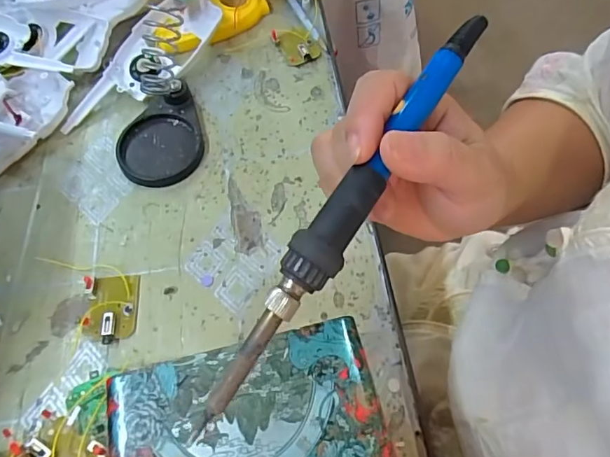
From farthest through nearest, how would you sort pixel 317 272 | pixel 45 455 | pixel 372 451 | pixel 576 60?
pixel 576 60 → pixel 45 455 → pixel 372 451 → pixel 317 272

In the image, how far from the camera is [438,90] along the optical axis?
20.0 centimetres

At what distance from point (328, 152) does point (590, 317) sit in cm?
14.2

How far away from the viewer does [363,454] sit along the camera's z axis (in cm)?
21.4

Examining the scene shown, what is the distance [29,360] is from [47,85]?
22.7 cm

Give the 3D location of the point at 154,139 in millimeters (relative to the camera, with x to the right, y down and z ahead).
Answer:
(-124, -74, 385)

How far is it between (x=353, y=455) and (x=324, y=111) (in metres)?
0.27

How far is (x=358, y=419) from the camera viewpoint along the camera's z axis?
0.22 metres

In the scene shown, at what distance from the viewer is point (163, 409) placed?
221 millimetres

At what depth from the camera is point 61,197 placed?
0.37 metres

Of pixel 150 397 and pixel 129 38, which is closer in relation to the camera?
pixel 150 397

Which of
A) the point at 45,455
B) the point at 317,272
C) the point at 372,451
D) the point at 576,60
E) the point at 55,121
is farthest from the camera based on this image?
the point at 55,121

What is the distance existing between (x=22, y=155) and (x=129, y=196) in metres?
0.10

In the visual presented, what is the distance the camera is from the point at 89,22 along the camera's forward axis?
0.41 metres

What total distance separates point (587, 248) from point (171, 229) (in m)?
0.26

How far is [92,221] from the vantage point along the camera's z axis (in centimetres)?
35.8

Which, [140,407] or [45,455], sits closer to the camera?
[140,407]

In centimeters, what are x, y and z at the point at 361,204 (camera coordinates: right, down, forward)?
(2.2, -1.0, 19.1)

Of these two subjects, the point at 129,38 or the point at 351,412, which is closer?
the point at 351,412

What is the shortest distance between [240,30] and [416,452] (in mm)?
367

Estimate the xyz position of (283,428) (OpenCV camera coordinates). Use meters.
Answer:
(-0.010, 0.083, 0.217)

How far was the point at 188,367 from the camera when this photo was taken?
228 millimetres

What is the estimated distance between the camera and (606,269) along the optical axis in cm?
22.4
